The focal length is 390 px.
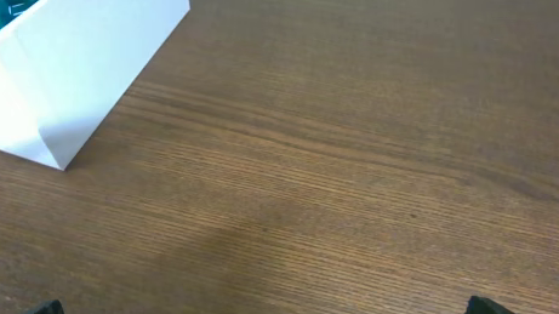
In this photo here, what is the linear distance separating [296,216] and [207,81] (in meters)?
0.130

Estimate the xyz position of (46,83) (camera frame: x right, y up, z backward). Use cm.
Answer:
(-12.2, 3.9, -20.0)

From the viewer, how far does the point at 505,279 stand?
217 millimetres

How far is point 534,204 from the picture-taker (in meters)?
0.251

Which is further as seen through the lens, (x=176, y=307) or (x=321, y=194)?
(x=321, y=194)

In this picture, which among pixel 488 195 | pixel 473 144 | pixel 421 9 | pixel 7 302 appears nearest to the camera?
pixel 7 302

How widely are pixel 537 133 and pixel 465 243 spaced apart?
119mm

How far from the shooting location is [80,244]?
206 mm

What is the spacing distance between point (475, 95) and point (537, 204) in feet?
0.323

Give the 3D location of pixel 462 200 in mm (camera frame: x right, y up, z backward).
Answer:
(112, -27, -247)

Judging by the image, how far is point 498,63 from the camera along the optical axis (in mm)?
339

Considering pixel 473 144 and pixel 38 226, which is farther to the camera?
pixel 473 144

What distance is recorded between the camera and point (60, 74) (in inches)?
8.21

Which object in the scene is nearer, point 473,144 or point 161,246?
point 161,246

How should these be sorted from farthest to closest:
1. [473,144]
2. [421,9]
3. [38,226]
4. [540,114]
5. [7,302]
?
[421,9] → [540,114] → [473,144] → [38,226] → [7,302]

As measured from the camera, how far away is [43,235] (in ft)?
0.681

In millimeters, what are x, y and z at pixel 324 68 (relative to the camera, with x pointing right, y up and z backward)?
(35, 69, -317)

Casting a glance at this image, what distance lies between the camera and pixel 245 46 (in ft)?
1.075

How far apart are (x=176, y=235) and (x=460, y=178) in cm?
18.1

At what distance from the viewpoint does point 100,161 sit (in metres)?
0.242

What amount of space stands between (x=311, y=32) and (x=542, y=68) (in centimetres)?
19.4

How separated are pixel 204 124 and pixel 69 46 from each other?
3.71 inches

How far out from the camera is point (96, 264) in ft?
0.656
